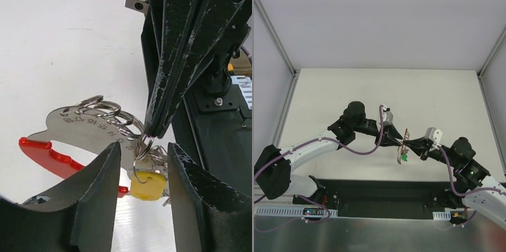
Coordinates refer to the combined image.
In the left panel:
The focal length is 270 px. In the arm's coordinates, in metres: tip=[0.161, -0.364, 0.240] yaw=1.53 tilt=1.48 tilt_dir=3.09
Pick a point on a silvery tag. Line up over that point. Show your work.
Silvery tag: pixel (84, 130)
Where the gripper would land: (141, 158)
Offset right in the picture ≈ -0.034 m
Offset up in the picture ≈ 0.013 m
Picture right, in the arm's axes = (cos(yaw), sin(yaw)) = (cos(1.53), sin(1.53)) = (0.041, 0.999)
Picture up, in the arm's axes = (-sin(yaw), cos(yaw)) = (-0.999, 0.041)
Move = offset right * picture right + offset up * picture up = -0.034 * (0.041, 0.999) + 0.013 * (-0.999, 0.041) = (-0.014, -0.033) m
Goal = tip + move = (0.161, -0.364) + (-0.014, -0.033) = (0.147, -0.397) m
Length of the move = sqrt((-0.014)^2 + (-0.033)^2) = 0.036 m
Already lined up (within 0.02 m)? 0.036 >= 0.02, so no
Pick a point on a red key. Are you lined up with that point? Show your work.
Red key: pixel (52, 153)
Where the gripper would land: (141, 158)
Offset right in the picture ≈ -0.058 m
Offset up in the picture ≈ 0.012 m
Picture right, in the arm's axes = (cos(yaw), sin(yaw)) = (cos(1.53), sin(1.53)) = (0.041, 0.999)
Picture up, in the arm's axes = (-sin(yaw), cos(yaw)) = (-0.999, 0.041)
Move = offset right * picture right + offset up * picture up = -0.058 * (0.041, 0.999) + 0.012 * (-0.999, 0.041) = (-0.014, -0.057) m
Goal = tip + move = (0.161, -0.364) + (-0.014, -0.057) = (0.147, -0.421) m
Length of the move = sqrt((-0.014)^2 + (-0.057)^2) = 0.059 m
Lined up (within 0.02 m)? 0.059 >= 0.02, so no
